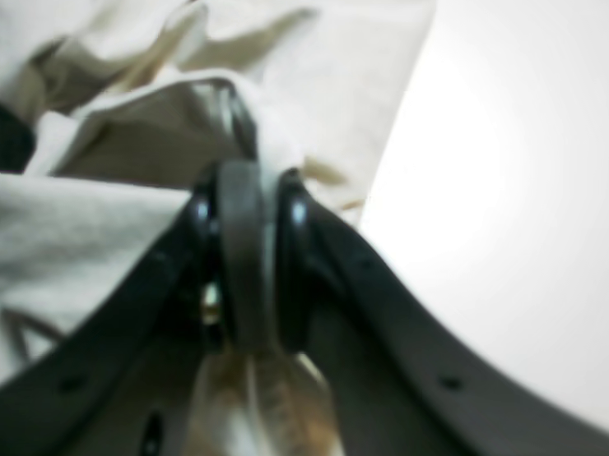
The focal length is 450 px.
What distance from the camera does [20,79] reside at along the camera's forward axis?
16.7cm

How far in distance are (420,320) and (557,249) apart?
12.8 cm

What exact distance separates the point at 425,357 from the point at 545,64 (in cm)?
17.7

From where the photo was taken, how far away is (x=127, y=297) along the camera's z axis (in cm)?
7.3

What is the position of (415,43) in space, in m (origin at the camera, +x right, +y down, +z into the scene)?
(0.046, -0.078, 0.196)

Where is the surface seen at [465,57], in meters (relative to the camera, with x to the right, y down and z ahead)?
(0.067, -0.072, 0.198)

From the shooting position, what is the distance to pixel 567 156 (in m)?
0.184

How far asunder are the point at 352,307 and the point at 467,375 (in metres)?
0.020

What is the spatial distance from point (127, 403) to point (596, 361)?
0.537 feet

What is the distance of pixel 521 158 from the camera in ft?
0.607

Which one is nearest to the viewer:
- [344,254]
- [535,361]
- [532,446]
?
[532,446]

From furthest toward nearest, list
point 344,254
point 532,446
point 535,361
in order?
point 535,361, point 344,254, point 532,446

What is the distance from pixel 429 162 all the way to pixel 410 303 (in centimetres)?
12.2

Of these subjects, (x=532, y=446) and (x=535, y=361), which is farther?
(x=535, y=361)

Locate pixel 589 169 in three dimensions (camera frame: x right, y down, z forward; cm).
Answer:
(10.8, -2.2, 18.2)

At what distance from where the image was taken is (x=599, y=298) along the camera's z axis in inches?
6.67

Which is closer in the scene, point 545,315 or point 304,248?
point 304,248

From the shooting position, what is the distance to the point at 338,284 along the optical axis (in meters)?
0.081

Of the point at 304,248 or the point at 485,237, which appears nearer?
the point at 304,248

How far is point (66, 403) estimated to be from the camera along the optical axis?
51mm

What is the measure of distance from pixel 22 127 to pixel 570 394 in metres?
0.228

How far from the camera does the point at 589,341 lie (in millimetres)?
165

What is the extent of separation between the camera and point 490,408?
5.6 cm
